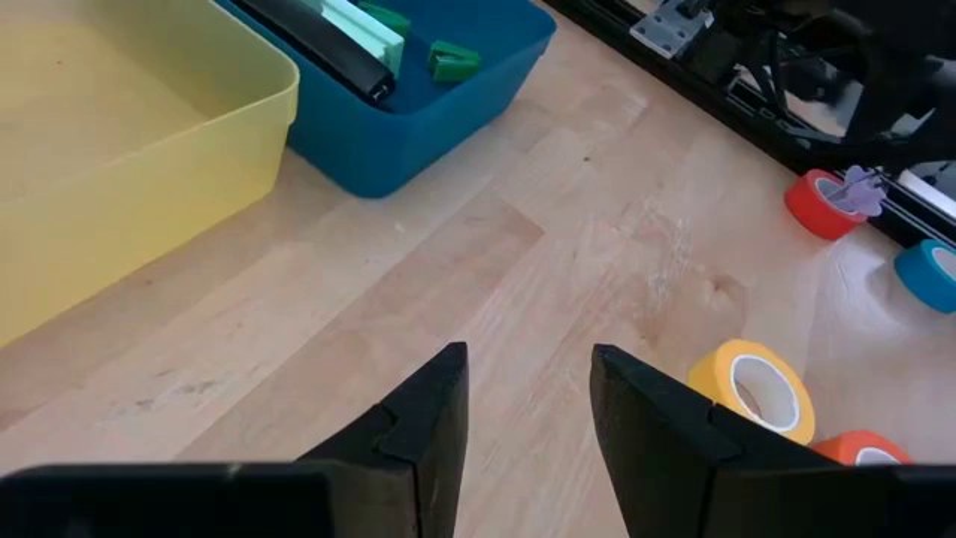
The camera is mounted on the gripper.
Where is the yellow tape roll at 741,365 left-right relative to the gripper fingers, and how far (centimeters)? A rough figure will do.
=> 13 centimeters right, roughly.
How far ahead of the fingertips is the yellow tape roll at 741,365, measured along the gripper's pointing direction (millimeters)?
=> It's 135 millimeters.
